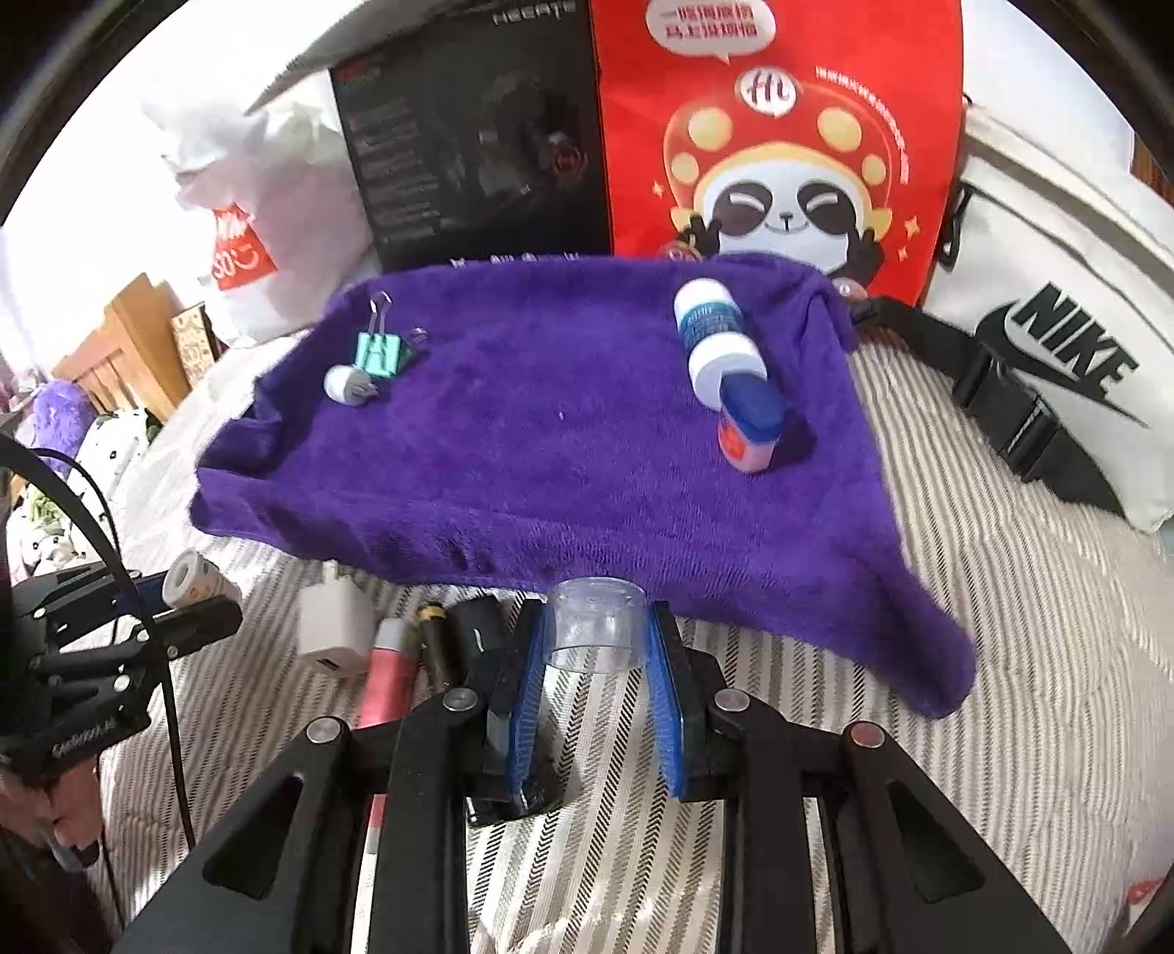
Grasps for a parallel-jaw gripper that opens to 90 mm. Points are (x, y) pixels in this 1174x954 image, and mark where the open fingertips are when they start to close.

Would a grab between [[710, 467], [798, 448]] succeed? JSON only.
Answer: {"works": true}

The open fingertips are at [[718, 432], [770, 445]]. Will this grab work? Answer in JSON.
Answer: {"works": false, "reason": "too_narrow"}

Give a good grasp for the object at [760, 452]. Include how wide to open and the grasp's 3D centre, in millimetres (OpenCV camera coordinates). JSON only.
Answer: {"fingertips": [[679, 452], [806, 429]], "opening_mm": 61, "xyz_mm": [64, -25, 186]}

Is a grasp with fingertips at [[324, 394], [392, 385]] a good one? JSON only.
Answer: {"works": true}

